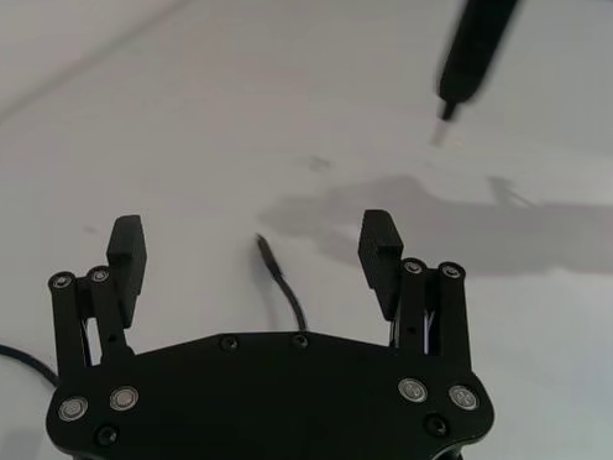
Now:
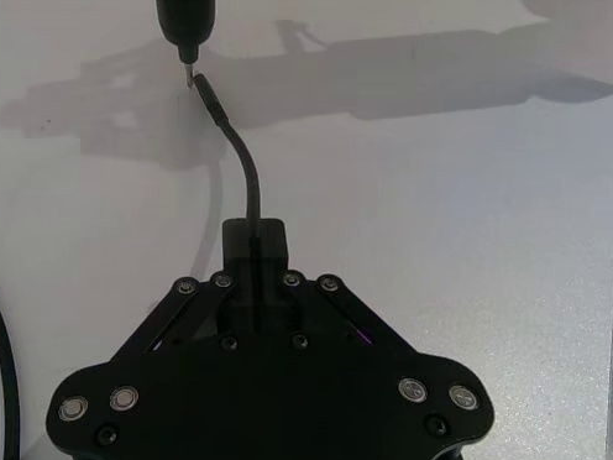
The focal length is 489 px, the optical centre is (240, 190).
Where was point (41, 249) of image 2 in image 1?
hidden
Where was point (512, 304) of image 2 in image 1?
out of view
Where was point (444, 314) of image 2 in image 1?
out of view
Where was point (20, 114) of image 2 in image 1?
[151, 285]
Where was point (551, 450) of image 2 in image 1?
out of view
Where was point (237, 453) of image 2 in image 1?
on the gripper
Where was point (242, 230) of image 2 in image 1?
hidden
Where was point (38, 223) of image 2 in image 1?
hidden
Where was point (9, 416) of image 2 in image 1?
out of view
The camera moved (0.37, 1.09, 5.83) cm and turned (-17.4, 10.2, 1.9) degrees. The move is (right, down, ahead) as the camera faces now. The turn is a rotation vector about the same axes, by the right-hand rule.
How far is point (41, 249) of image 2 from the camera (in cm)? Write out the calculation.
Same point in image 1: hidden, so can't triangulate
Depth ≈ 25.4 cm
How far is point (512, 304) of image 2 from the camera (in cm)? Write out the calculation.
Same point in image 1: out of view, so can't triangulate
Depth ≈ 23.8 cm
